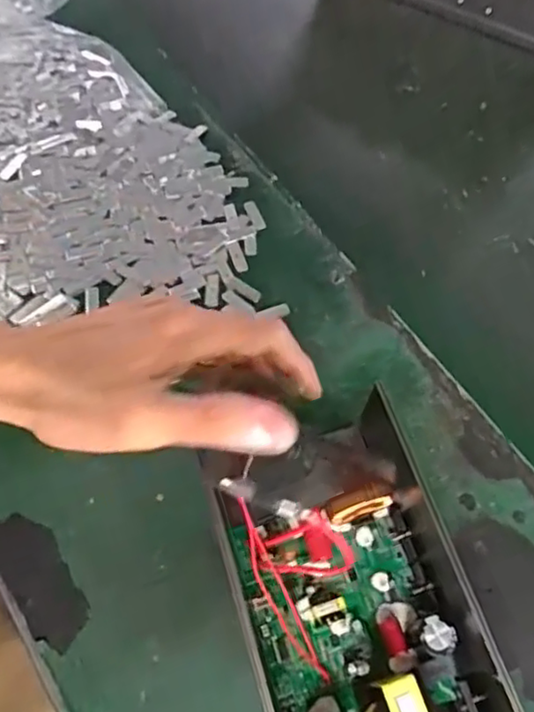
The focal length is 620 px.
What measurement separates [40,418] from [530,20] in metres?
0.536

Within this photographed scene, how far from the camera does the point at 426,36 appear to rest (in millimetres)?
570

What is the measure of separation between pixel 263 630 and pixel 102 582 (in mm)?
91

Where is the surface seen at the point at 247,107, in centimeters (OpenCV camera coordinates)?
(-1.6, -21.3, 53.1)

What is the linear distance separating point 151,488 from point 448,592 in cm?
17.4

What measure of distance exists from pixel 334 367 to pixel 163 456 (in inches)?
4.63

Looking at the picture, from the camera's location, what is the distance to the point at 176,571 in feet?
1.103

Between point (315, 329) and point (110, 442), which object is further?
point (315, 329)

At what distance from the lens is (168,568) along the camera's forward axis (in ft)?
1.107

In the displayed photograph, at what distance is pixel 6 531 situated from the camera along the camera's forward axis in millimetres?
348

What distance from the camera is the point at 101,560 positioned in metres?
0.340

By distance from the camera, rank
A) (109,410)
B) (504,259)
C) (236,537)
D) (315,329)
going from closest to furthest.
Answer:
(109,410) → (236,537) → (315,329) → (504,259)

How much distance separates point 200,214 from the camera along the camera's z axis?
0.446 m

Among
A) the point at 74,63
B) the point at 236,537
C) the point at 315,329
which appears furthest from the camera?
the point at 74,63

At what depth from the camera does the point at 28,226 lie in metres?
0.438

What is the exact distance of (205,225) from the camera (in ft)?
1.453

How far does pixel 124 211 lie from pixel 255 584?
0.270 metres

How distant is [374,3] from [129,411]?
0.524 meters

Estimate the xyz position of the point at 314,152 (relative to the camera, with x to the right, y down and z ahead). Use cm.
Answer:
(4.1, -17.3, 52.2)

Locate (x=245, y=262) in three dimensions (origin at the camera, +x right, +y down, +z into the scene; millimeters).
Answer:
(-14, -65, 431)

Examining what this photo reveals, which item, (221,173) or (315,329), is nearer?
(315,329)

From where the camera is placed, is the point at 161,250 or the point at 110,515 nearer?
the point at 110,515

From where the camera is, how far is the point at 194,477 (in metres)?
0.359
